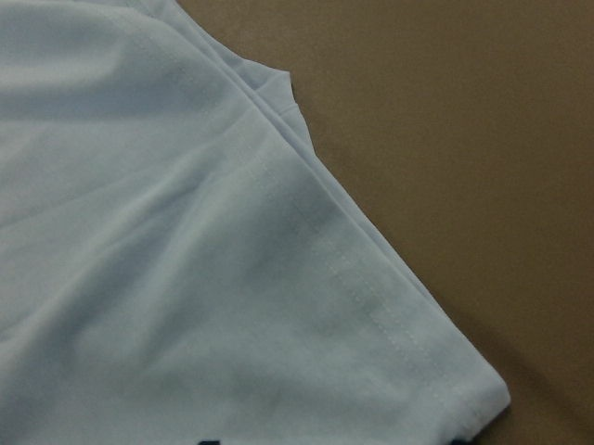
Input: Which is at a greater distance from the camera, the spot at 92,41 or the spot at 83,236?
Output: the spot at 92,41
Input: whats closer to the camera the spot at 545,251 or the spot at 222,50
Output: the spot at 545,251
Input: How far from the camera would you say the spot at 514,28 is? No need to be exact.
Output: 20 cm
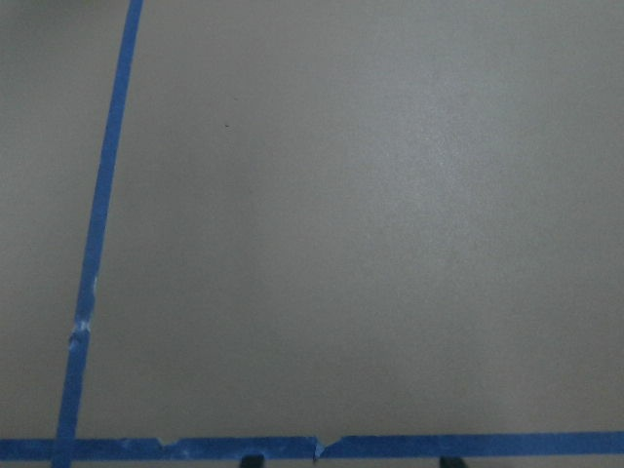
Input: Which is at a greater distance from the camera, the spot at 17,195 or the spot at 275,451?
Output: the spot at 17,195
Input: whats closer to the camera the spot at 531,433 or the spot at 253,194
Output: the spot at 531,433
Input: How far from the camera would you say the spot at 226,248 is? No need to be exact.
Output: 26 cm
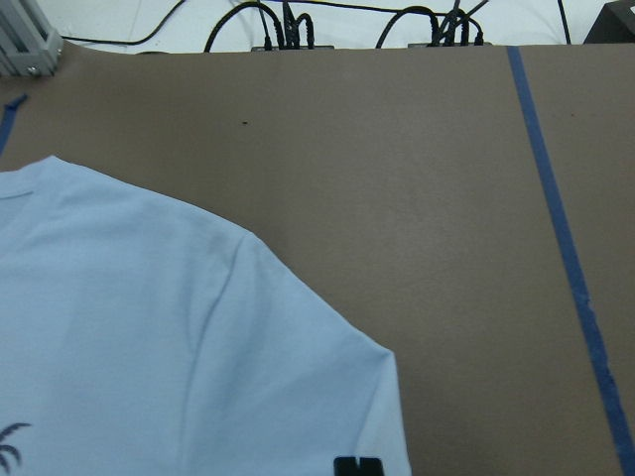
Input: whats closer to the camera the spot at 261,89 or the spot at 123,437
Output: the spot at 123,437
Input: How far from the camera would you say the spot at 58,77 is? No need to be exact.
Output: 37 cm
